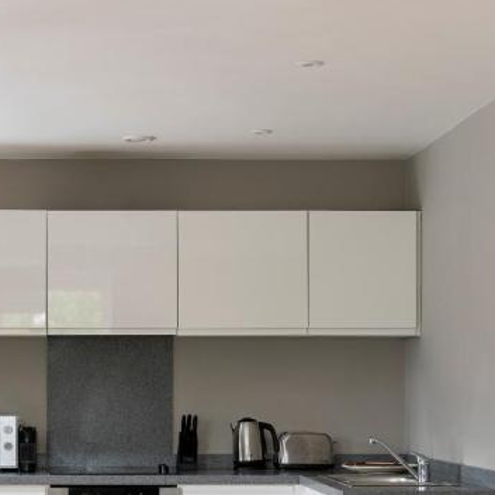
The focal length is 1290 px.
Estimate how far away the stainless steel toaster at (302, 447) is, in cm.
679.7
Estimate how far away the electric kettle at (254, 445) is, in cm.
688.3
